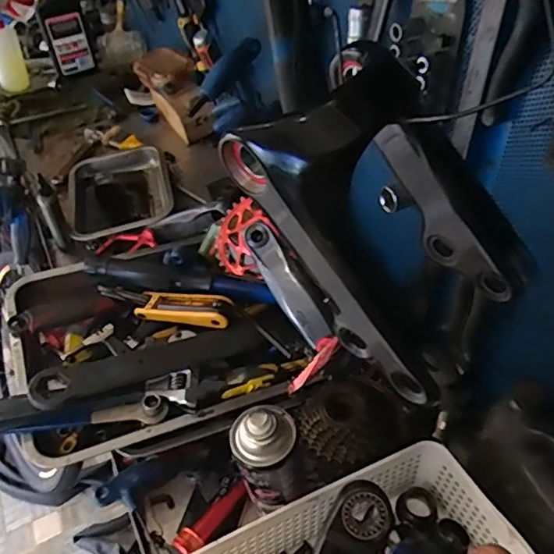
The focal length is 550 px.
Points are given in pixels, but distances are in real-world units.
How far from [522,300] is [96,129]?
3.484ft

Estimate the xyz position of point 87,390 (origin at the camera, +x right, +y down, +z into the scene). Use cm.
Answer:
(-20.7, 12.4, 59.8)

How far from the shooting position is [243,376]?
672 millimetres

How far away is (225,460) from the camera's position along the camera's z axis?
66.4 cm

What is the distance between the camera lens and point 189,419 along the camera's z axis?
621 millimetres

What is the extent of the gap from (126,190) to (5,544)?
1.020 metres

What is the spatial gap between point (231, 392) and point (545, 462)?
331mm

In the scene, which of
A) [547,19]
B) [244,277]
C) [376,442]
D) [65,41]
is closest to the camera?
[547,19]

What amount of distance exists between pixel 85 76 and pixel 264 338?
1082mm

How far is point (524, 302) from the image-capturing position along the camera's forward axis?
537 millimetres

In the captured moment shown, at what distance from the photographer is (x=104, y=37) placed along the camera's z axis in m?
1.484

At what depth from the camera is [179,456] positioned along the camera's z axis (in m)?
0.654

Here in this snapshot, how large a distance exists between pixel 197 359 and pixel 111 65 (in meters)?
1.171

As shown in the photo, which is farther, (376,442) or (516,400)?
(376,442)

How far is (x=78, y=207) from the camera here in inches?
40.50

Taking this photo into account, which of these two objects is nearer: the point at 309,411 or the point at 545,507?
the point at 545,507

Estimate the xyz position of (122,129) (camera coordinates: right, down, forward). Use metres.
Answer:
(-0.358, -0.342, 1.269)

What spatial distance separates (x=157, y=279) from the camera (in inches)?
28.40

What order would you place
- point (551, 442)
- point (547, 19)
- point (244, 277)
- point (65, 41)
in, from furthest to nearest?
point (65, 41), point (244, 277), point (551, 442), point (547, 19)

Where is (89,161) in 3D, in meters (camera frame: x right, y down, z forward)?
(-0.380, -0.233, 1.111)

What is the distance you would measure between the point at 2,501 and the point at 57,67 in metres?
1.173

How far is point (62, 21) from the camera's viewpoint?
1.343 metres

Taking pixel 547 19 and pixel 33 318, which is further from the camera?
pixel 33 318
